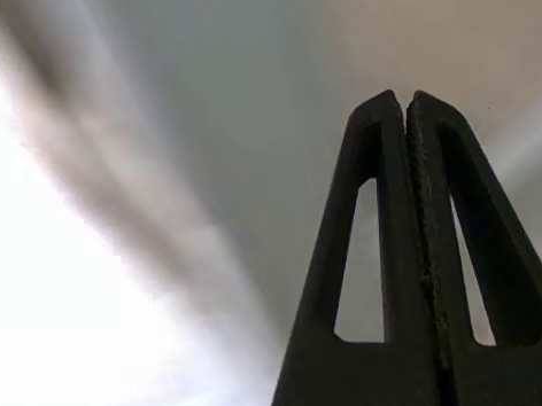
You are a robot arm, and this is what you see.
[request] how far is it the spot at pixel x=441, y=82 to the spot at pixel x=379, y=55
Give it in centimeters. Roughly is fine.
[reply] 7cm
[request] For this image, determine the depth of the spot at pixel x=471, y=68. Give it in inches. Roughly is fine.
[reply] 21in
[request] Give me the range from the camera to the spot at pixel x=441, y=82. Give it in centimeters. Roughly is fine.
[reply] 52cm
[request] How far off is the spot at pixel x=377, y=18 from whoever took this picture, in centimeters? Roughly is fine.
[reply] 60cm
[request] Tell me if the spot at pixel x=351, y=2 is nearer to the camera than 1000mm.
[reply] yes
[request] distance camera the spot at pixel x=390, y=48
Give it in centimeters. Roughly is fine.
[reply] 57cm
